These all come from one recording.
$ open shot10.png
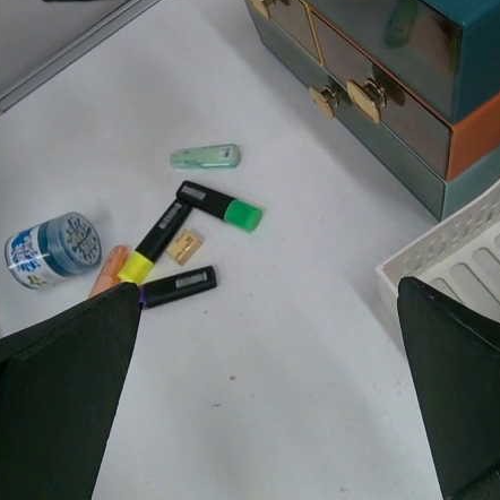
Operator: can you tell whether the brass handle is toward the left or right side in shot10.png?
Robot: right
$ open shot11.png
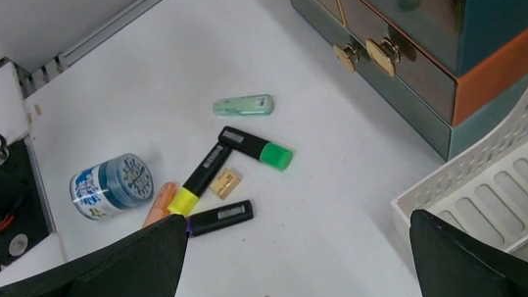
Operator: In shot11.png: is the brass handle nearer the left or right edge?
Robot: right
